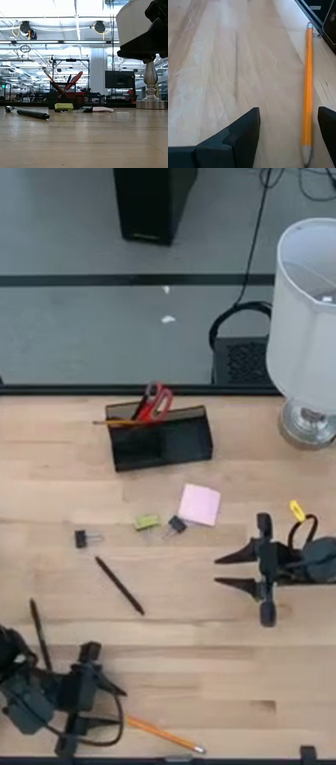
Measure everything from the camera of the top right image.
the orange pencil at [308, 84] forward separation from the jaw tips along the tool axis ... 0.023 m
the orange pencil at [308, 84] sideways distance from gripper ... right by 0.019 m
